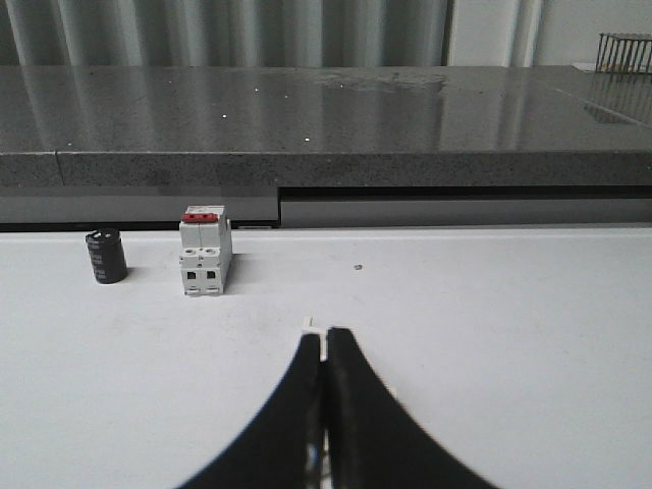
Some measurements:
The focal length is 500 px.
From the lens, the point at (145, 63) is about 42.0 inches away.
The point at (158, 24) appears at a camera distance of 41.4 inches.
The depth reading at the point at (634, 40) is 41.4 inches.
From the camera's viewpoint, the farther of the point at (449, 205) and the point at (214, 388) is the point at (449, 205).
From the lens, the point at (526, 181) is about 22.0 inches away.
